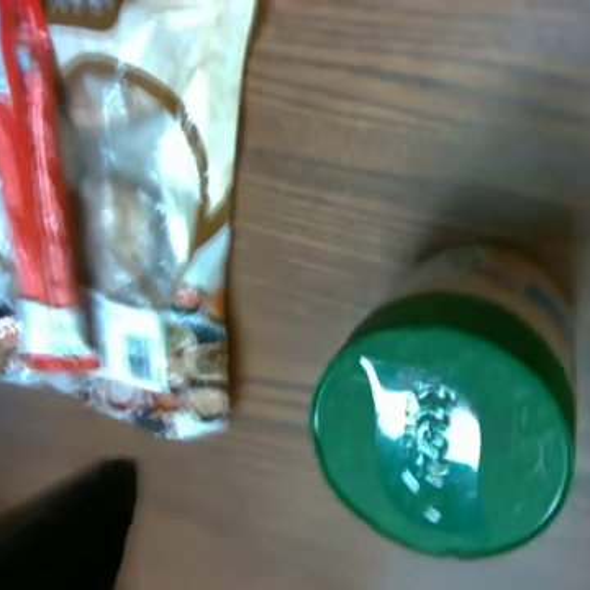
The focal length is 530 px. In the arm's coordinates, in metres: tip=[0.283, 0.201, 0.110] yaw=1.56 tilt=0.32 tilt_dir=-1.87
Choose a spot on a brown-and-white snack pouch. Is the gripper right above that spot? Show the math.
Brown-and-white snack pouch: pixel (148, 51)
Spot straight below the gripper: (416, 401)
Error right in the picture ≈ -0.115 m
Error up in the picture ≈ 0.083 m
Picture right, in the arm's axes = (cos(yaw), sin(yaw)) = (cos(1.56), sin(1.56)) = (0.011, 1.000)
Picture up, in the arm's axes = (-sin(yaw), cos(yaw)) = (-1.000, 0.011)
Move = error right × picture right + error up × picture up = -0.115 × (0.011, 1.000) + 0.083 × (-1.000, 0.011) = (-0.084, -0.114) m
Goal = tip + move = (0.283, 0.201) + (-0.084, -0.114) = (0.199, 0.087) m
Length of the move = √((-0.084)² + (-0.114)²) = 0.142 m
Lined up (within 0.02 m)? 0.142 ≥ 0.02, so no
